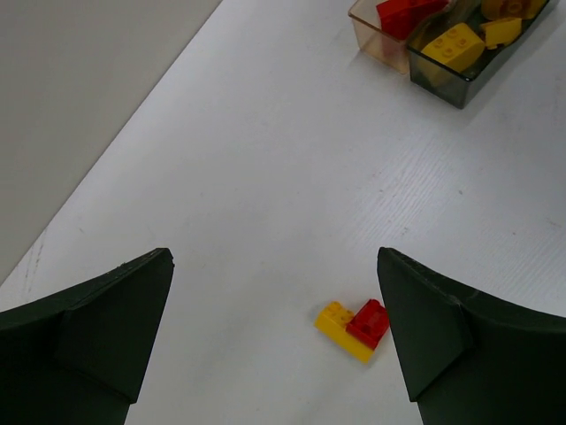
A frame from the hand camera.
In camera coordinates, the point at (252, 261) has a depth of 0.428 metres.
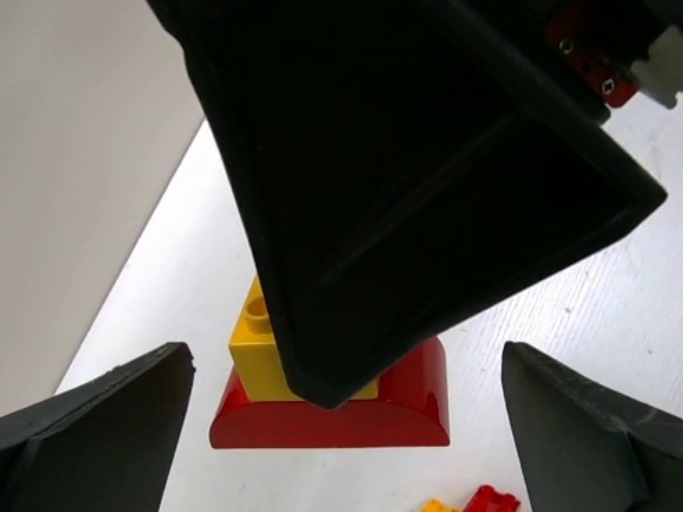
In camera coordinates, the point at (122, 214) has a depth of 0.608 metres.
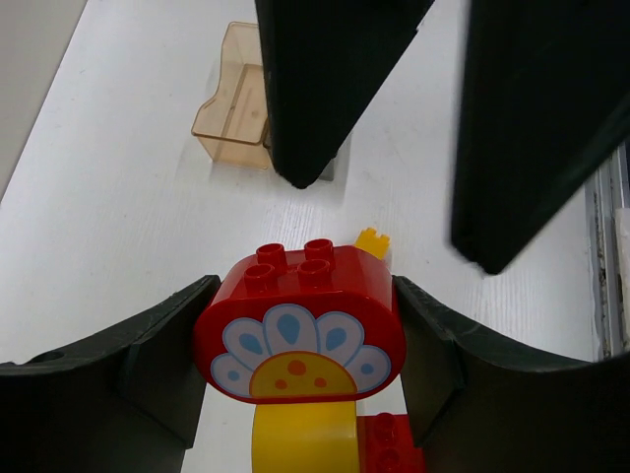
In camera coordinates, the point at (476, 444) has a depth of 0.068 metres.
